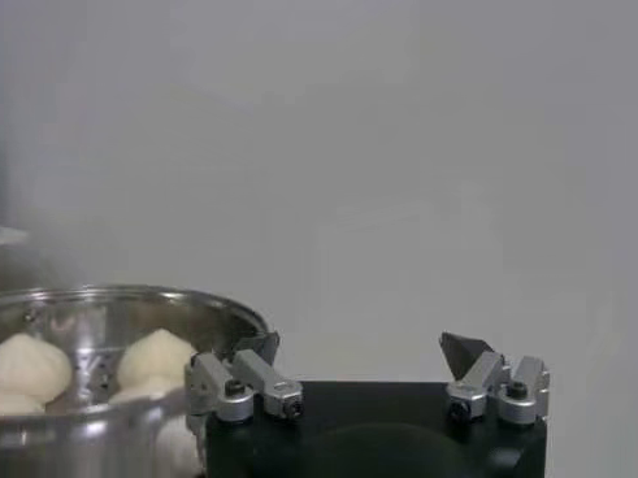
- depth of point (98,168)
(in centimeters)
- About 87.8 centimeters.
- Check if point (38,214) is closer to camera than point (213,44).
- No.
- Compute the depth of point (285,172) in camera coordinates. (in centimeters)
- About 62.8 centimeters.
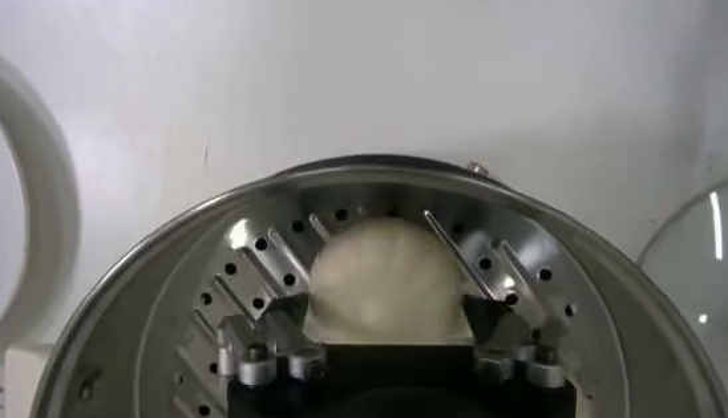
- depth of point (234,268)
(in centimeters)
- About 24.8 centimeters.
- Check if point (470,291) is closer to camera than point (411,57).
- Yes.
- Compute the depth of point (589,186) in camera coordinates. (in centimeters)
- About 36.7 centimeters.
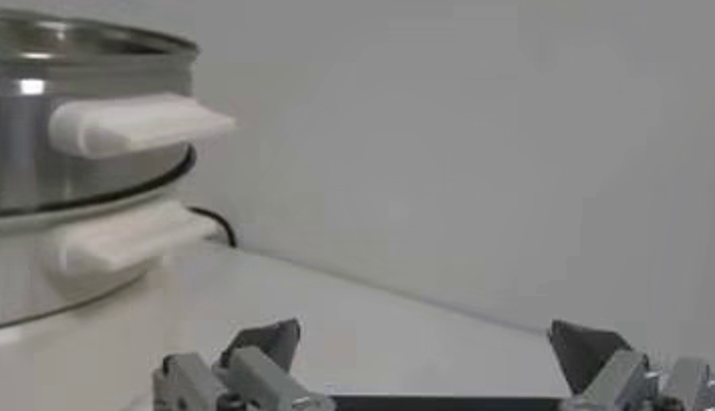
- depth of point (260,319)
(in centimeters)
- About 55.9 centimeters.
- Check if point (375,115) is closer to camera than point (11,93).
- No.
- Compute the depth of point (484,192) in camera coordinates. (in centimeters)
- About 58.2 centimeters.
